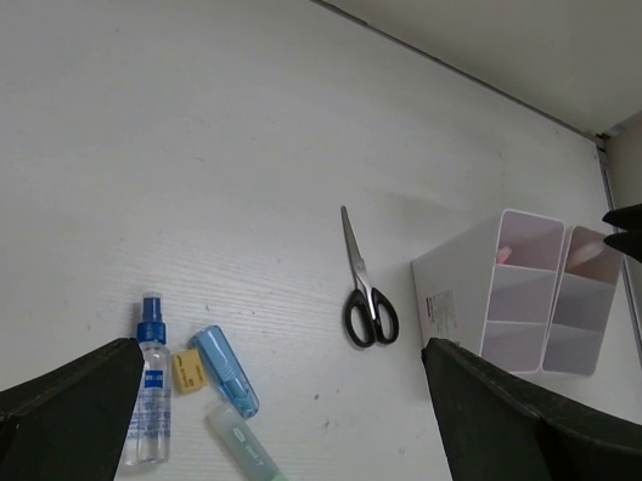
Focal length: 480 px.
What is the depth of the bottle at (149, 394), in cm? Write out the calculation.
Actual span ≈ 12.8 cm
Endpoints: (145, 463), (155, 294)
Apparent span = sqrt((155 - 145)^2 + (463 - 294)^2) = 169 px
Distance = focal length * actual span / apparent span = 480 * 12.8 / 169 = 36.4 cm
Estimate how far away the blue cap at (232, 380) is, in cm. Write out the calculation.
Actual span ≈ 8.3 cm
Endpoints: (203, 331), (253, 415)
Apparent span = sqrt((253 - 203)^2 + (415 - 331)^2) = 98 px
Distance = focal length * actual span / apparent span = 480 * 8.3 / 98 = 40.7 cm
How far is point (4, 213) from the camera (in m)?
0.361
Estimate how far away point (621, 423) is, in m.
0.081
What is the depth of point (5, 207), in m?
0.363
